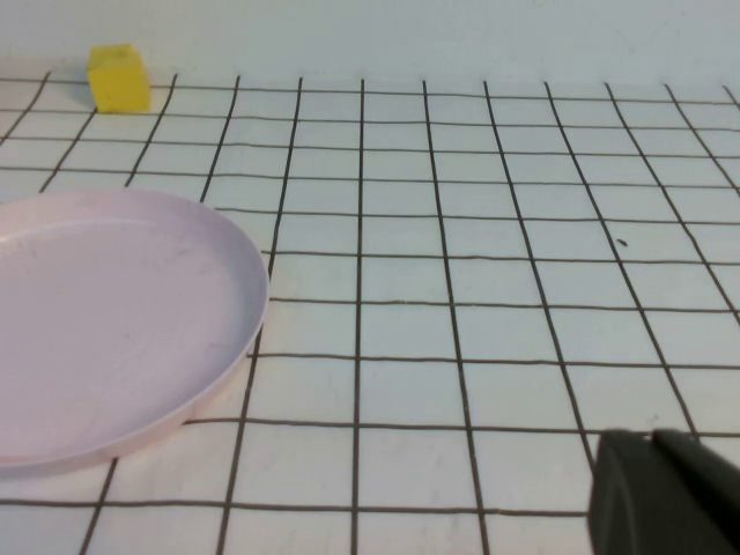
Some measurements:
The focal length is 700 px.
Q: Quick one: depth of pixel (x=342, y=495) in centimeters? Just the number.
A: 31.5
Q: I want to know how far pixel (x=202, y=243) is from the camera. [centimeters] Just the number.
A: 42.2
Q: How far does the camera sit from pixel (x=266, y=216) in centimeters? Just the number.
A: 45.8
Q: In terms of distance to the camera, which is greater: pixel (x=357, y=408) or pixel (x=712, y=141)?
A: pixel (x=712, y=141)
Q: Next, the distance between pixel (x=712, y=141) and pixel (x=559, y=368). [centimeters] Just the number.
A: 30.0
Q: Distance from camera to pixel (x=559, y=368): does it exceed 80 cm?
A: no
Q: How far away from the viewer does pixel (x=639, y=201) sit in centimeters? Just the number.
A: 49.0
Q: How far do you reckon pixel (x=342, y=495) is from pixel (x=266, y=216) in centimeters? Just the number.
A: 20.7
